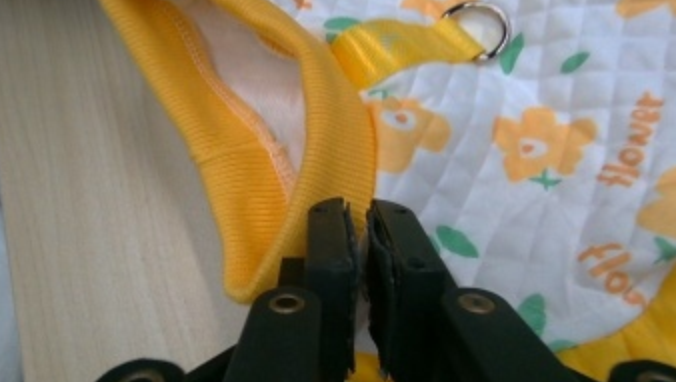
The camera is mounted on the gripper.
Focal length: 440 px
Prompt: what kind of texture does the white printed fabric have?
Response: it has a quilted texture with stitched diamond shapes.

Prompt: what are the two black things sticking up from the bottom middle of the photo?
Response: they're the jaws of the gripper.

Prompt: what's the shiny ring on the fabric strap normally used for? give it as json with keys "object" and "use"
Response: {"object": "metal ring", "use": "clipping on a leash or similar attachment"}

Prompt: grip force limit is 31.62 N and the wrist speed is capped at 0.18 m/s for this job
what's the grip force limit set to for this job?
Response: 31.62 N

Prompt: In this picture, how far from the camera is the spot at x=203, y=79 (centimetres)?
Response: 11.9 cm

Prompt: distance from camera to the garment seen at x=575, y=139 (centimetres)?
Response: 13.1 cm

